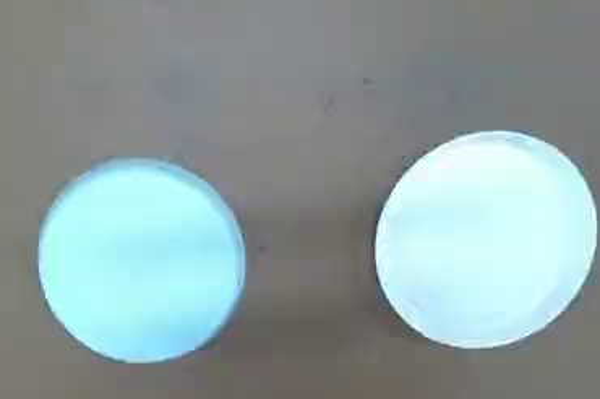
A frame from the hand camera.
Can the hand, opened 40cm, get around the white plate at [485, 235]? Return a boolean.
true

